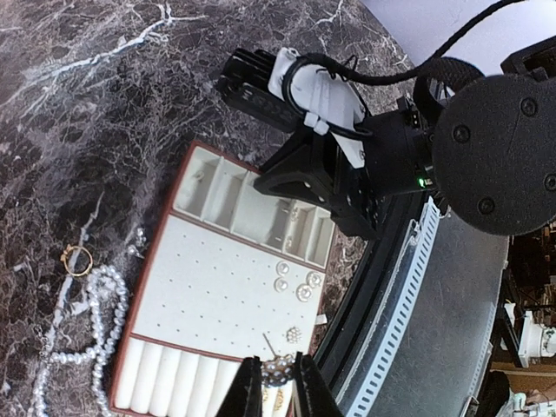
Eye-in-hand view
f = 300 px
1. Could you estimate how far the surface at column 208, row 90 is from the camera? I need it in meters. Roughly is fine.
0.26
2. Depth reading at the surface at column 296, row 41? I need it in meters. Roughly is fine.
0.34
3. Please give distance of the surface at column 385, row 306 from the surface at column 460, row 132. I need it in meters. Roughly is fine.
0.29
4. Relative to the camera, is the surface at column 209, row 18 farther off than the surface at column 460, row 132?
yep
5. what depth is the surface at column 119, row 293 at
I need it in meters. Roughly is fine.
0.19
6. Do you think the surface at column 385, row 306 or the surface at column 454, row 321 is closer to the camera?
surface at column 385, row 306
